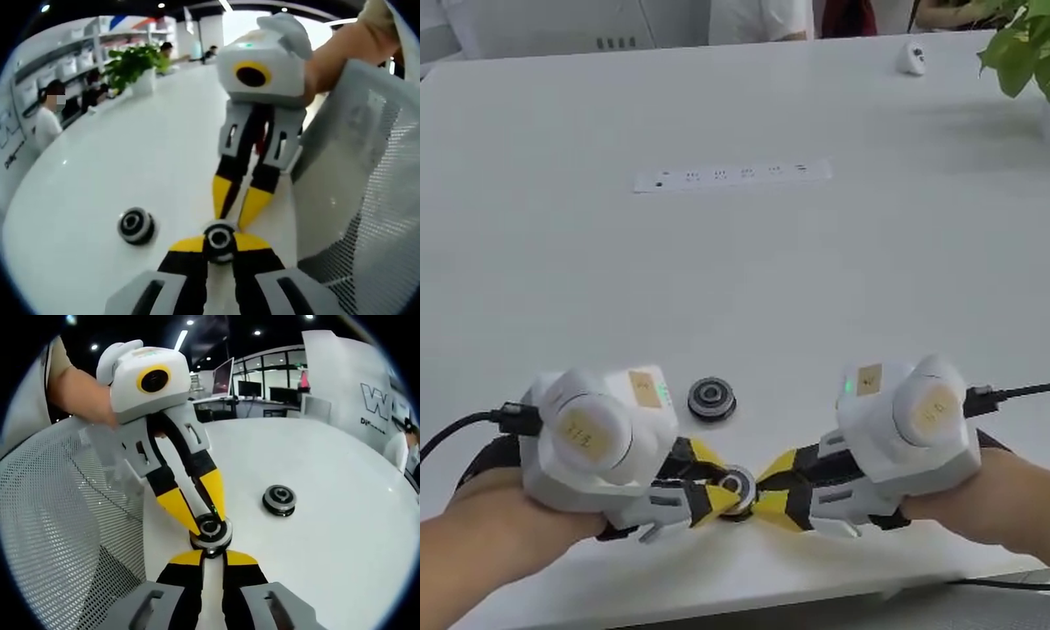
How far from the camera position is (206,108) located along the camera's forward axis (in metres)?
0.392

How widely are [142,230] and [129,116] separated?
0.457 meters

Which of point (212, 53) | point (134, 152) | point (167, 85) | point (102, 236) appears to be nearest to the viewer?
point (102, 236)

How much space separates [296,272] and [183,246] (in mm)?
76

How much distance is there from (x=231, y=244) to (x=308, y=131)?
192 millimetres

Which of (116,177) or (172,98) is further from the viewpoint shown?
(172,98)

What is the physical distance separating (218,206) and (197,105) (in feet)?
1.145

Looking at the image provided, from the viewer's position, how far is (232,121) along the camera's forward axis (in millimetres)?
144

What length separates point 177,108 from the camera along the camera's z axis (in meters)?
0.431

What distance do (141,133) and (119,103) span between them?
20.77 inches

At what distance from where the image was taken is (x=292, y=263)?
0.101 metres

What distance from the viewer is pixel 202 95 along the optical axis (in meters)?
0.503

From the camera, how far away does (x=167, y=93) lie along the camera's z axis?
0.620 m

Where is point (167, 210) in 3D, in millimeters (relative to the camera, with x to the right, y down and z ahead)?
(-51, 63, 168)

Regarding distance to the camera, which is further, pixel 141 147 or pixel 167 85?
pixel 167 85

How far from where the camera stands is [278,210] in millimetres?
150

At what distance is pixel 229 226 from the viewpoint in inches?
4.94

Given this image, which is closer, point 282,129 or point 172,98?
point 282,129

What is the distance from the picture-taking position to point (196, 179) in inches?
7.95

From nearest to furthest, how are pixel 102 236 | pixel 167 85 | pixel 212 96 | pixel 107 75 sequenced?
pixel 102 236 → pixel 212 96 → pixel 107 75 → pixel 167 85

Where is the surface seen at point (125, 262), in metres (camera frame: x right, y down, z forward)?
(-0.096, 0.113, 0.116)

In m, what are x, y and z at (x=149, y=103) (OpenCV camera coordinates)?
(-0.237, -0.210, 0.529)

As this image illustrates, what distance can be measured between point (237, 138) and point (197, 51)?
6.792 feet
